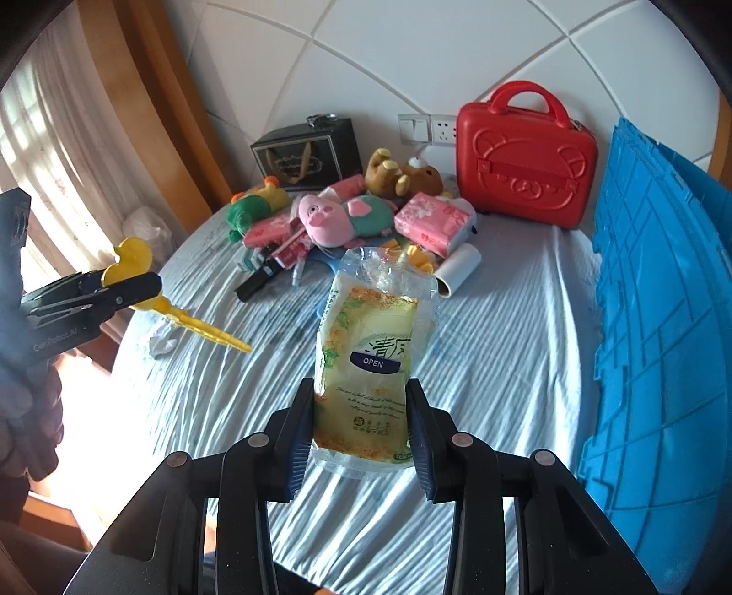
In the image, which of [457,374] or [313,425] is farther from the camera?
[457,374]

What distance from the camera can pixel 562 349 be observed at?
0.342m

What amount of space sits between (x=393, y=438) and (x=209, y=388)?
45.3cm

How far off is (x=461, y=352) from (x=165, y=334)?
2.038 ft

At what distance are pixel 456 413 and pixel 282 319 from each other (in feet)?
1.120

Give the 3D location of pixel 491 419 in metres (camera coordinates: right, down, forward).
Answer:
(0.168, 0.148, 0.318)

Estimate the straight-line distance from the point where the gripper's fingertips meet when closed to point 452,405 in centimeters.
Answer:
26.3

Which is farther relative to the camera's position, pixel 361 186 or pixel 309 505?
pixel 361 186

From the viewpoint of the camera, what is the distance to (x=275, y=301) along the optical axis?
54.1 cm

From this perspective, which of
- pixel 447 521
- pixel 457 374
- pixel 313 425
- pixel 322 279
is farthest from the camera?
pixel 322 279

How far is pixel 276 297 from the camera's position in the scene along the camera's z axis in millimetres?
547

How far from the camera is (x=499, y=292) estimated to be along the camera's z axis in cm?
44.4

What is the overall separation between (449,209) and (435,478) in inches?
19.64

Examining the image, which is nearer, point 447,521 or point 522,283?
point 447,521

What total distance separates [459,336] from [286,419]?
365 millimetres

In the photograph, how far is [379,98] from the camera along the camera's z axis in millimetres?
558

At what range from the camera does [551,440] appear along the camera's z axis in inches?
10.81

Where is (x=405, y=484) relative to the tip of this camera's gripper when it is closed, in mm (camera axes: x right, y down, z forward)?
(51, 183, 166)

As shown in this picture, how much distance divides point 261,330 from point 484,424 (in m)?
0.410

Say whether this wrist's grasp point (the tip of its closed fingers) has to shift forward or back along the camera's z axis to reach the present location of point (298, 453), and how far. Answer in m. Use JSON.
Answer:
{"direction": "back", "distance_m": 0.049}

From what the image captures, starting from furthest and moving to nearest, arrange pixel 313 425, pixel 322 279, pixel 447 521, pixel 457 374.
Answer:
1. pixel 322 279
2. pixel 457 374
3. pixel 447 521
4. pixel 313 425

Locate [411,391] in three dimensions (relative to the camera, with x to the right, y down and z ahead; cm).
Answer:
(1.9, 3.3, 10.6)

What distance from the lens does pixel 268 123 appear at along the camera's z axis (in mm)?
679

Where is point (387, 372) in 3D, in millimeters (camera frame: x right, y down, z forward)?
(10, 26, 109)

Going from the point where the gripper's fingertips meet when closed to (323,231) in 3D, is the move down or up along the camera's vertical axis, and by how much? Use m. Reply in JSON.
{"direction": "up", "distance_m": 0.178}

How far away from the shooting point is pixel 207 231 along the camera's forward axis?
2.547ft

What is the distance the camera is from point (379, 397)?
4.14 inches
